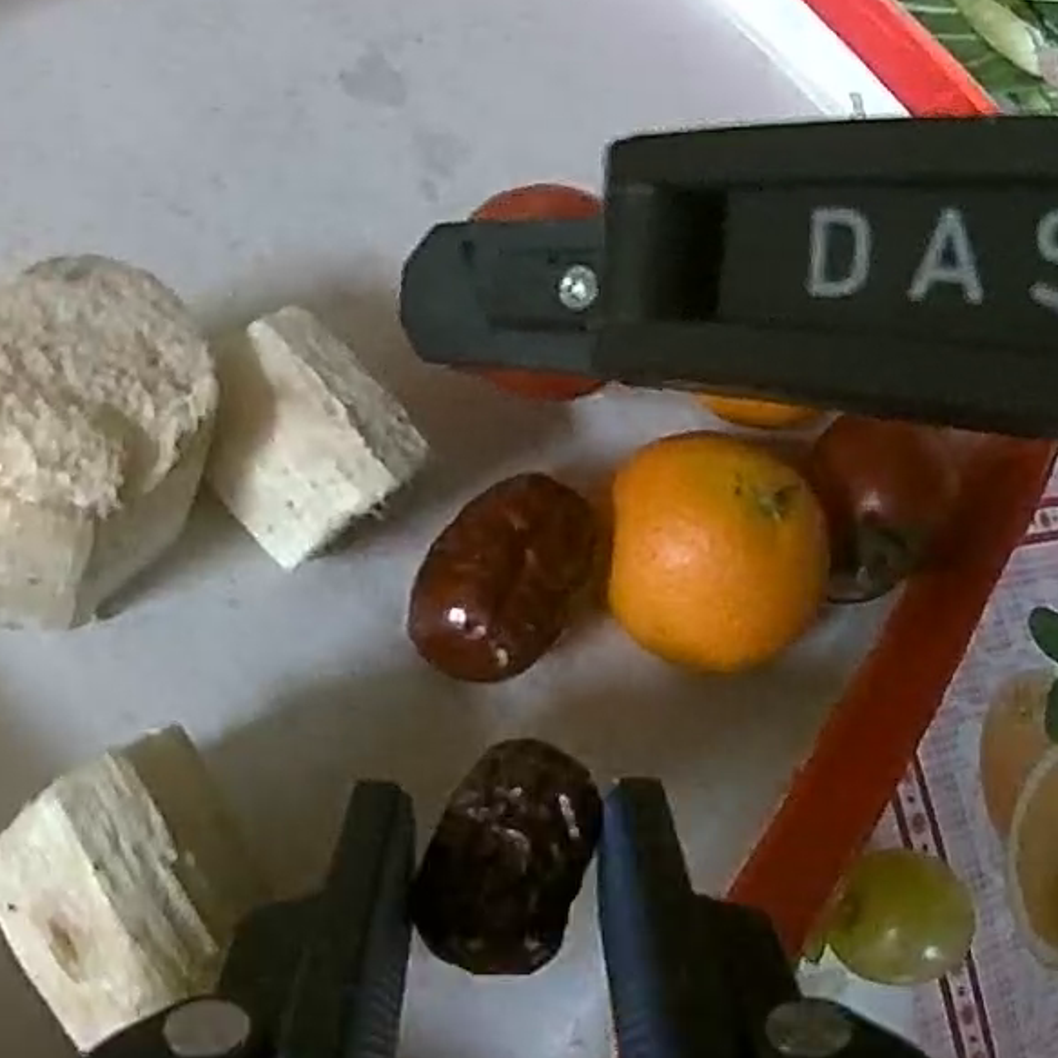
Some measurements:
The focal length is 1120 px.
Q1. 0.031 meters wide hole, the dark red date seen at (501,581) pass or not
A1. Yes.

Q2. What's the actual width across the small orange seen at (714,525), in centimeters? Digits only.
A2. 3.1

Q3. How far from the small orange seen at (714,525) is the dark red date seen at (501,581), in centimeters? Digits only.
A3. 3.1

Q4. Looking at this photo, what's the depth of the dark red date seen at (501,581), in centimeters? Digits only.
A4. 14.4

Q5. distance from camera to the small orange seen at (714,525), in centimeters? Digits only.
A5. 15.1

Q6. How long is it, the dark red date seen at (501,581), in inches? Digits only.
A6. 1.2

